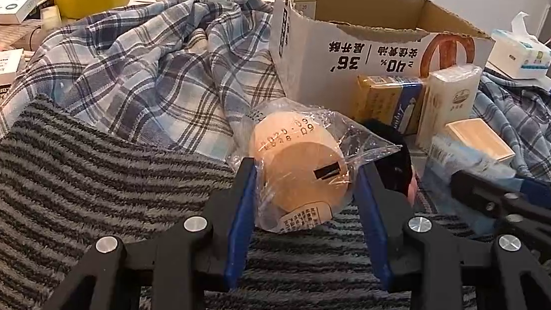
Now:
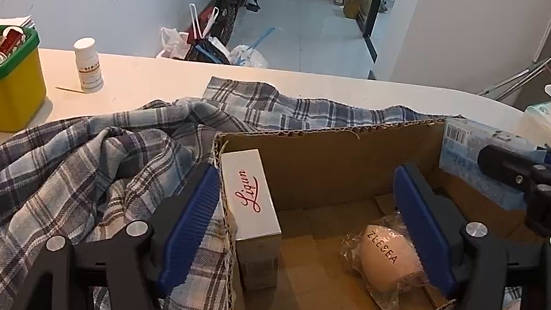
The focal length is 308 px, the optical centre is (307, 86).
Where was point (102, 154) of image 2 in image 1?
[193, 8]
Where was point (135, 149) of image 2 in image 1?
[214, 8]
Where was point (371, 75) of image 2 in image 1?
hidden
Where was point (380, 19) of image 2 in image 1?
hidden
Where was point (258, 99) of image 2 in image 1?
hidden
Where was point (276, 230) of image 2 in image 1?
out of view
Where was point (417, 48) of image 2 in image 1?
hidden
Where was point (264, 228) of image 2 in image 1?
out of view
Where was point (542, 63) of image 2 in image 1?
hidden
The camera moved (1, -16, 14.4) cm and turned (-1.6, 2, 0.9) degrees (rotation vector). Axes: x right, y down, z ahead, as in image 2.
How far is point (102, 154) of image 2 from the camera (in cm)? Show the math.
Match in image 1: (193, 8)
Lens distortion: too large to triangulate
Depth by eye ≈ 20.6 cm
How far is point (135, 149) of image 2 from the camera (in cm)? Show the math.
Match in image 1: (214, 8)
Lens distortion: too large to triangulate
Depth by eye ≈ 22.2 cm
